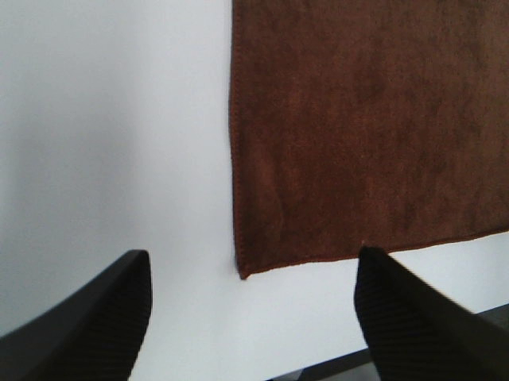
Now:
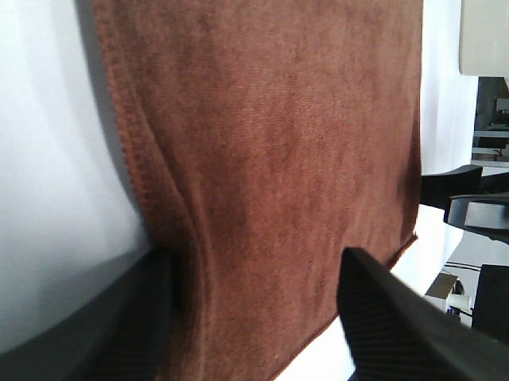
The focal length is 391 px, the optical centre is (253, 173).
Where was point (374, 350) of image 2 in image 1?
on the gripper
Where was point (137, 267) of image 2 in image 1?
on the gripper
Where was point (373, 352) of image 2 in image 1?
on the gripper
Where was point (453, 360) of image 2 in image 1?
on the gripper
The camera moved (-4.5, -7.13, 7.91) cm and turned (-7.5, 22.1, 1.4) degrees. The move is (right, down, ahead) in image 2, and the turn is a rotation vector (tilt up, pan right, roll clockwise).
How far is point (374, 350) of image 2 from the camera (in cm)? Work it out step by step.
In image 1: it moves with the camera, so can't triangulate
Estimated depth ≈ 9.4 cm
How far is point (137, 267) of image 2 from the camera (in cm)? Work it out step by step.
In image 1: it moves with the camera, so can't triangulate
Estimated depth ≈ 10.2 cm
